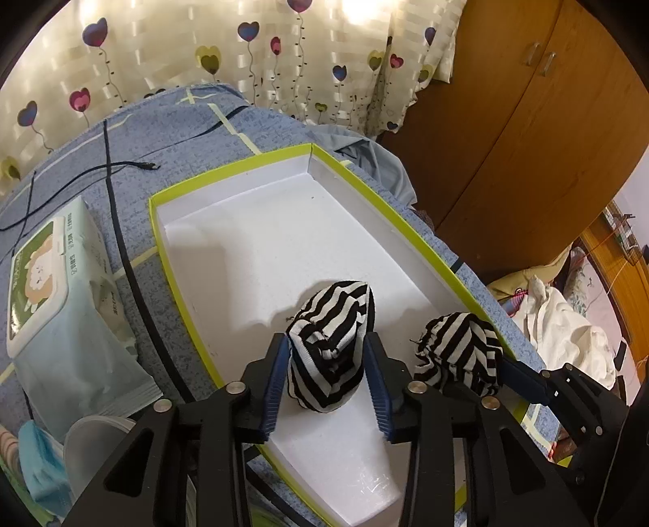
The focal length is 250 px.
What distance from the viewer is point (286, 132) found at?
0.858 ft

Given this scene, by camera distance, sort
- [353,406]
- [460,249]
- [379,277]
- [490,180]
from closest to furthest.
[353,406] → [379,277] → [490,180] → [460,249]

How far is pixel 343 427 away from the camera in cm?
12.4

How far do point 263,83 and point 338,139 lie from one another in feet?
0.766

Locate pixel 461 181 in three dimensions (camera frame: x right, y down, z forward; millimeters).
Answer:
(472, -325, 722)

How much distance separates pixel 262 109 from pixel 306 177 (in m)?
0.145

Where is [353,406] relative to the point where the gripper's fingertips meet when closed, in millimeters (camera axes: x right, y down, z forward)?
(17, 41, 1)

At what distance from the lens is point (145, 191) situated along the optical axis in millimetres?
188

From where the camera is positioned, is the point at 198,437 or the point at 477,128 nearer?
the point at 198,437

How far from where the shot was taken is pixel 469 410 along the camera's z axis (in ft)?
0.216

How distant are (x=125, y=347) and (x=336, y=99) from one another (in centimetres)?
72.0

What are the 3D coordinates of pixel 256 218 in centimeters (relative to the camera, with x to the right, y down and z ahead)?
(-5.4, -4.5, 19.0)

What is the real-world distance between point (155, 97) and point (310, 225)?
0.393m

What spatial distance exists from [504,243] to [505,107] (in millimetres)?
460

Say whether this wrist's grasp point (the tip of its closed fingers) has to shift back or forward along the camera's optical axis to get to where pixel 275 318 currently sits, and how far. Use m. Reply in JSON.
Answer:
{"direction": "forward", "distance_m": 0.021}

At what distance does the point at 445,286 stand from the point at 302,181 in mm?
155

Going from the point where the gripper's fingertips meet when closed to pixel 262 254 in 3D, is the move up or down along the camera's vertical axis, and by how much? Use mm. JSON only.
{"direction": "up", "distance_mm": 50}

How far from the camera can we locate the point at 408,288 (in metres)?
0.181

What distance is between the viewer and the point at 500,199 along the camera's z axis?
0.637 meters

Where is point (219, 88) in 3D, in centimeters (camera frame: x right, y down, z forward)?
(-18.3, -32.9, 31.9)

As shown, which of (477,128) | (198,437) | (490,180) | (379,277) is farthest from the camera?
(490,180)

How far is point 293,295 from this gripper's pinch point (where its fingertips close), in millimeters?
43

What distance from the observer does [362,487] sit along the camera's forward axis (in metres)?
0.105

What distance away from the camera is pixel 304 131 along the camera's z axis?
271mm

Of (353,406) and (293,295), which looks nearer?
(353,406)

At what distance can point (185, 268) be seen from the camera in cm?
15.7

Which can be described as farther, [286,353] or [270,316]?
[270,316]
